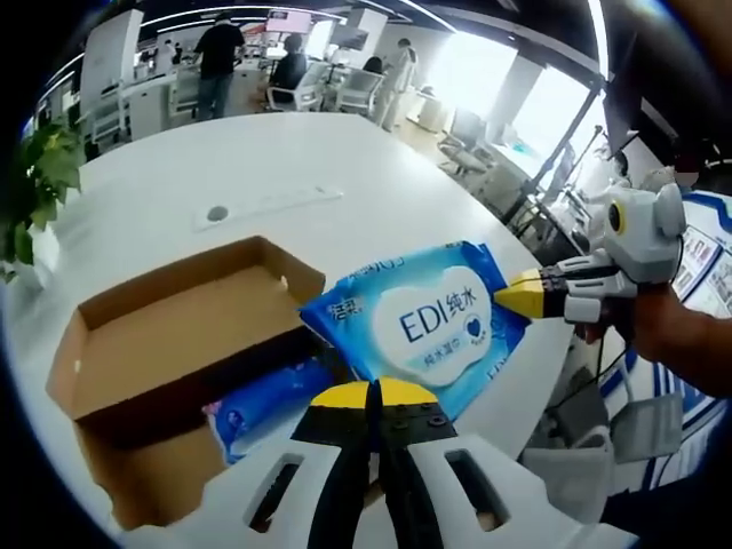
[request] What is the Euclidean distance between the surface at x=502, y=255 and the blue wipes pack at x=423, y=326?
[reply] 49.0 cm.
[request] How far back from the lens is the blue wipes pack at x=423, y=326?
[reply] 14.6 cm.
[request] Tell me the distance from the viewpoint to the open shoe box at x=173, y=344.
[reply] 15.3 cm.
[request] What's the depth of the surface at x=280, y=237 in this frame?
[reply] 36.0 cm.
